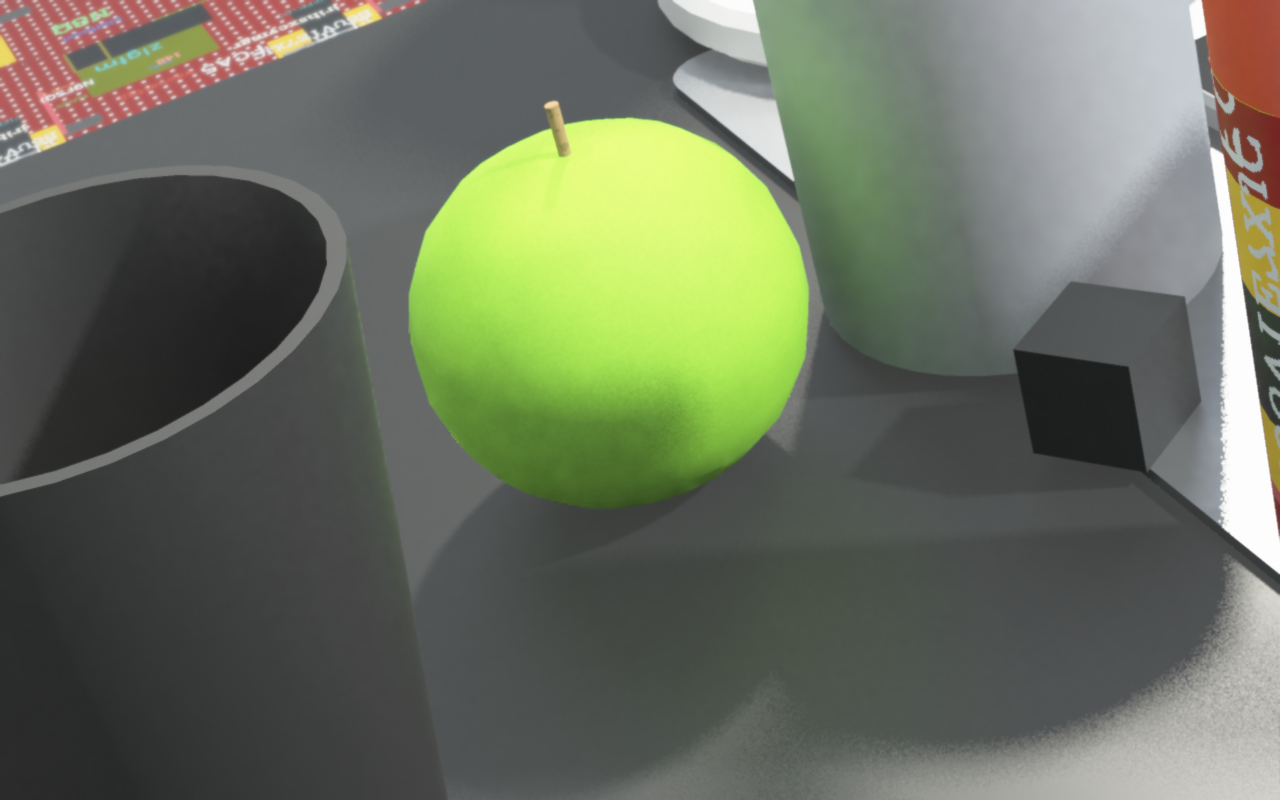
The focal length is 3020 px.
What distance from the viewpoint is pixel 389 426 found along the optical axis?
615mm

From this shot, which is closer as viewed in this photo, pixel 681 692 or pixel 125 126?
pixel 681 692

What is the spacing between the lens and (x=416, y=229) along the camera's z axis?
2.244 feet

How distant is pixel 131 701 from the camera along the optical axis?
43.4 centimetres

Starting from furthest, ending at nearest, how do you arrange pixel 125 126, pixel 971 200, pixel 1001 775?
1. pixel 125 126
2. pixel 971 200
3. pixel 1001 775

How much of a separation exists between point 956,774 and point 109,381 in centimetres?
15.2

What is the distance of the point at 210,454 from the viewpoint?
1.365 ft

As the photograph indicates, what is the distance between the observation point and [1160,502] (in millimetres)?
534

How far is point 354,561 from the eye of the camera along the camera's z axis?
0.448 m

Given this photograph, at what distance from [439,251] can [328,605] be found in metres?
0.117

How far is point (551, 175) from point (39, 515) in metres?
0.157

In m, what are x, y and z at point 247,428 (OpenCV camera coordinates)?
(-0.054, 0.004, 0.419)

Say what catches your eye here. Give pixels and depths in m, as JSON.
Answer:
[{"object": "block", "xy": [1108, 375], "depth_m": 0.529}]

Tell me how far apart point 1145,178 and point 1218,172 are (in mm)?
63

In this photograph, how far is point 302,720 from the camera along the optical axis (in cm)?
44.9

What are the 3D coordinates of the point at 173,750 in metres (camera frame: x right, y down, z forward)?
(-0.068, 0.051, 0.441)

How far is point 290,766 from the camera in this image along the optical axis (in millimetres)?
451

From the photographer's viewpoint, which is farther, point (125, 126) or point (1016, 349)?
point (125, 126)
